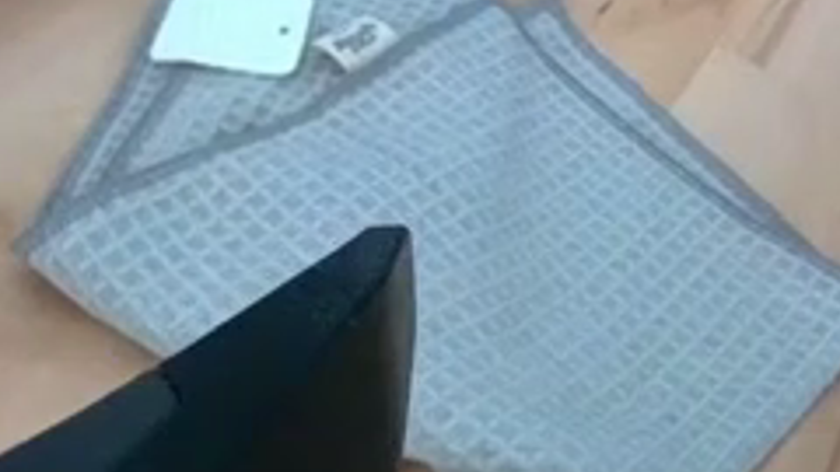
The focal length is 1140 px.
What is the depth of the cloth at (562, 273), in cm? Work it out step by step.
Real size ~ 21.6 cm
Endpoints: (209, 71), (804, 412)
Apparent size = sqrt((804 - 209)**2 + (412 - 71)**2) = 686 px
Depth = focal length * real size / apparent size = 1140 * 21.6 / 686 = 35.9 cm
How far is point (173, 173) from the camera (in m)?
0.328
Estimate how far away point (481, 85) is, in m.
0.382
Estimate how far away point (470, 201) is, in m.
0.343
